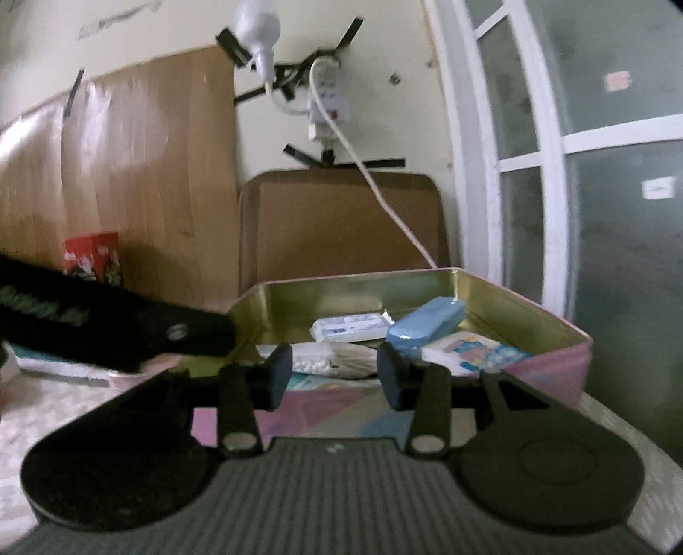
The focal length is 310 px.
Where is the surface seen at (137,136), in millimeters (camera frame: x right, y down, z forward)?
(-374, -255, 479)

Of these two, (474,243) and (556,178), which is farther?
(474,243)

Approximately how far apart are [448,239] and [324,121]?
314 mm

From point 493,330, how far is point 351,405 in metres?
0.253

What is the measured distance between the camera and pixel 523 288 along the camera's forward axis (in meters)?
0.459

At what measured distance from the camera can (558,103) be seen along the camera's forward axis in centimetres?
27.6

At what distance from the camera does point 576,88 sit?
0.777 feet

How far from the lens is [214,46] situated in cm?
47.2

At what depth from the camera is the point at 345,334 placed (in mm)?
370

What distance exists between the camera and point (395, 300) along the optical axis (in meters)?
0.474

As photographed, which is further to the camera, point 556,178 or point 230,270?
point 230,270

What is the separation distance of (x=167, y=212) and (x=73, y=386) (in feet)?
1.146

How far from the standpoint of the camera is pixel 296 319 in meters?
0.468

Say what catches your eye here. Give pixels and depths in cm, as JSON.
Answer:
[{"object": "cotton swab pack", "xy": [337, 361], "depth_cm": 23.8}, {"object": "pink tin", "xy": [551, 367], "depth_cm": 15.5}]

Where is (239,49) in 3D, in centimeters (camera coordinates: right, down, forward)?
(-18.3, -42.7, 48.1)

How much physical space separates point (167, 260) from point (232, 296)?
0.141 meters

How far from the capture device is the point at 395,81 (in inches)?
20.86

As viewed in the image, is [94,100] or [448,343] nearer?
[448,343]
